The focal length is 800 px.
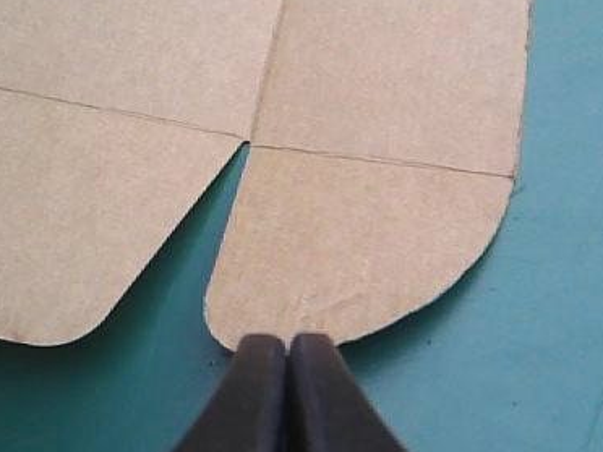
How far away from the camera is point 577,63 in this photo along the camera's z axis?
0.279m

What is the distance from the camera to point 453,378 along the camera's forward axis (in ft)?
0.787

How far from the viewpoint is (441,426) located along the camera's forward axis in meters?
0.237

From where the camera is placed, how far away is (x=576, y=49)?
0.923 feet

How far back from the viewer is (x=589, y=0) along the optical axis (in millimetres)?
289

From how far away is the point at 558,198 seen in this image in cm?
25.9

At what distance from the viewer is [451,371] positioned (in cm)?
24.1

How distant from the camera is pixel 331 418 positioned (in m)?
0.093
